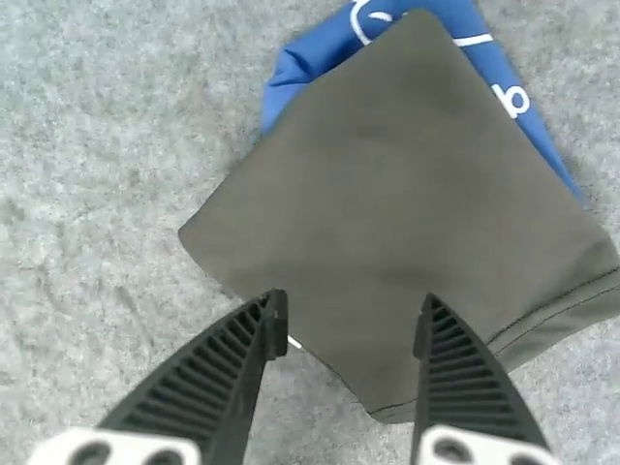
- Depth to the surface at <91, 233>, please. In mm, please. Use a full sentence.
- Looking through the camera, the surface at <91, 233> is about 251 mm away.
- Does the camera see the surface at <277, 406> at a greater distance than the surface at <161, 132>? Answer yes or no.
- Yes
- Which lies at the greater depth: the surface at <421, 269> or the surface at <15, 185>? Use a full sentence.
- Between the surface at <421, 269> and the surface at <15, 185>, the more distant from the lens is the surface at <15, 185>.
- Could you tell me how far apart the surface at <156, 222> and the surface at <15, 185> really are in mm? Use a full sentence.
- Taking depth into account, the surface at <156, 222> and the surface at <15, 185> are 81 mm apart.
